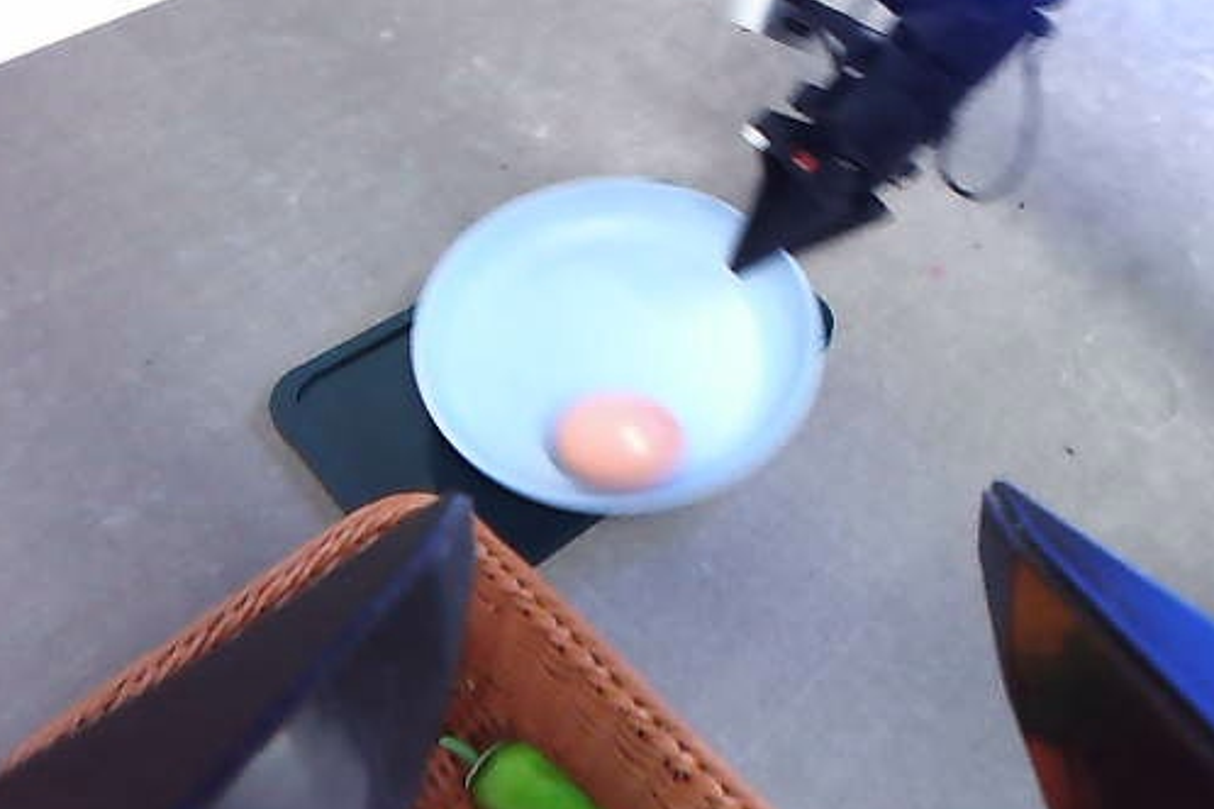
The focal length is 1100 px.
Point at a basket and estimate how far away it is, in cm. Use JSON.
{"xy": [542, 678], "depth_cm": 44.0}
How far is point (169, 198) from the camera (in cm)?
66.4
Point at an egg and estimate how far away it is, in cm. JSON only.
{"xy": [617, 439], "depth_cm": 54.2}
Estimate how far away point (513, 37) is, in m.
0.81
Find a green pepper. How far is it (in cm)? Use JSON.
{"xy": [520, 788], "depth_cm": 40.8}
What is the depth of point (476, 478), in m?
0.55
